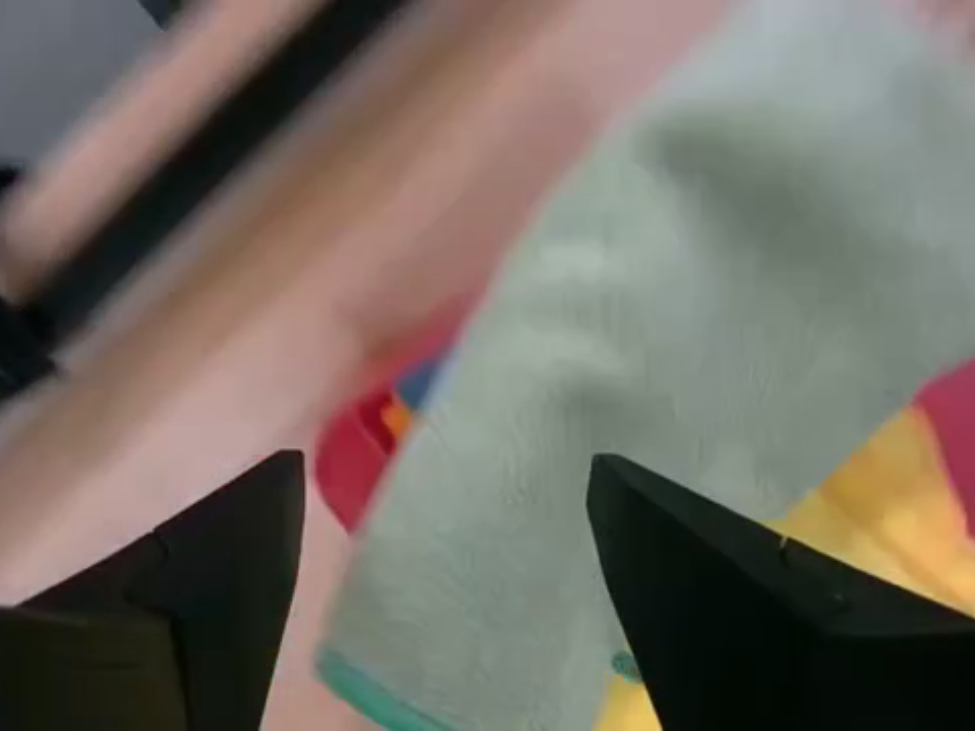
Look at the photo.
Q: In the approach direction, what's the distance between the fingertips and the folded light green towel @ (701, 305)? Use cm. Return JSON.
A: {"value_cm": 10.6}
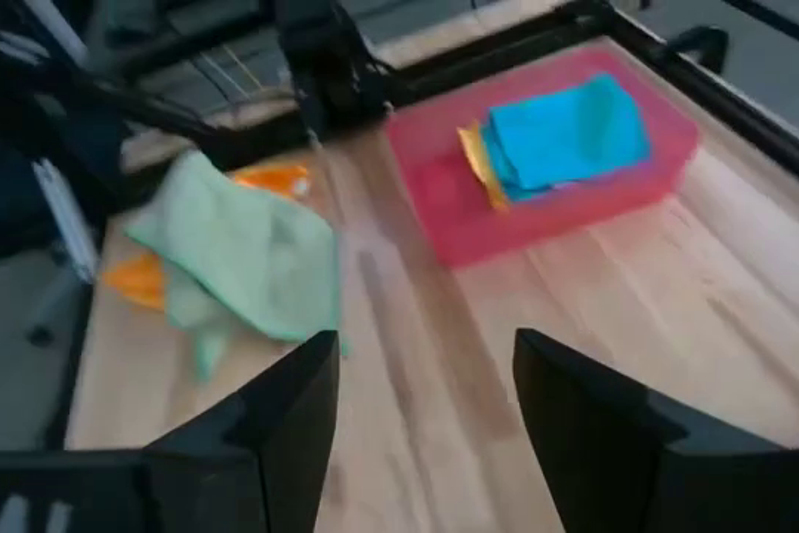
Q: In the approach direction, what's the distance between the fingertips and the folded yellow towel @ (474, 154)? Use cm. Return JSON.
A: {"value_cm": 43.8}
